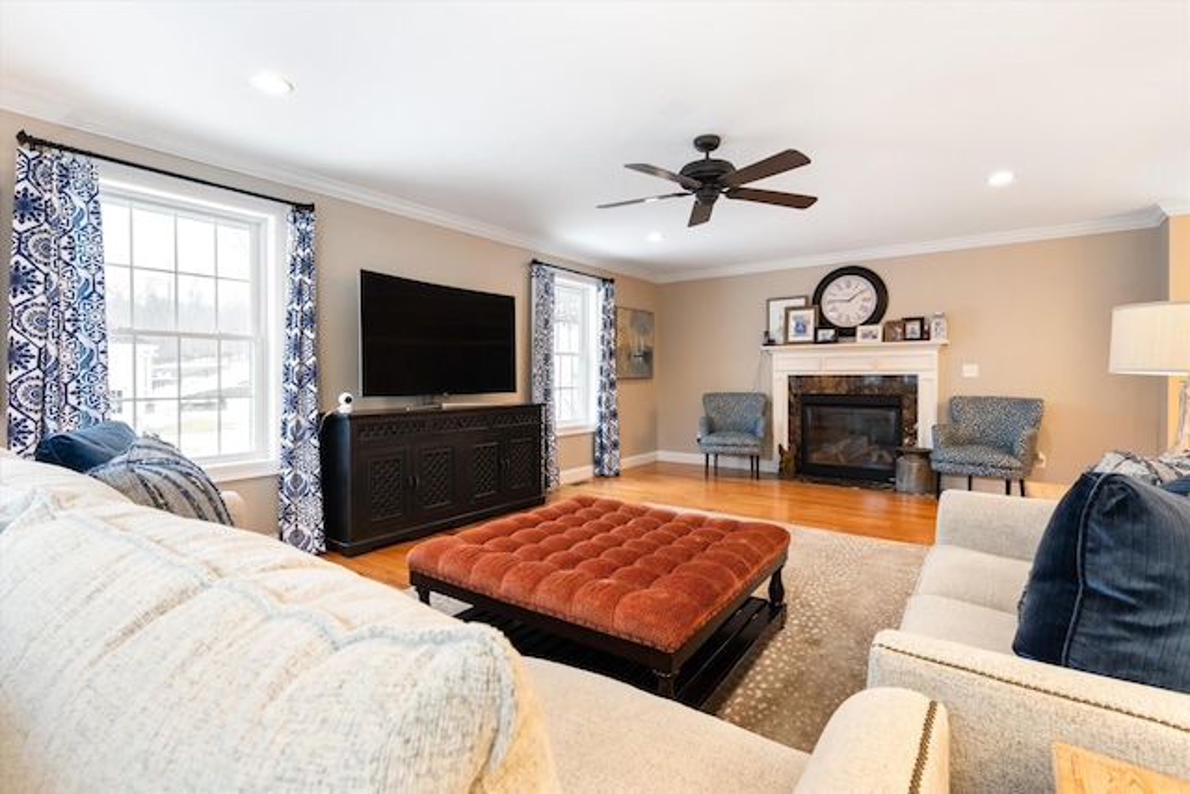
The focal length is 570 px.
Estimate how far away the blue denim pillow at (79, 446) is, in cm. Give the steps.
Opposite edges: (35, 460), (136, 435)
Physical size ~ 27.8 cm
Apparent size = sqrt((136 - 35)**2 + (460 - 435)**2) = 104 px
Distance from the camera = focal length * physical size / apparent size = 570 * 27.8 / 104 = 152.4 cm
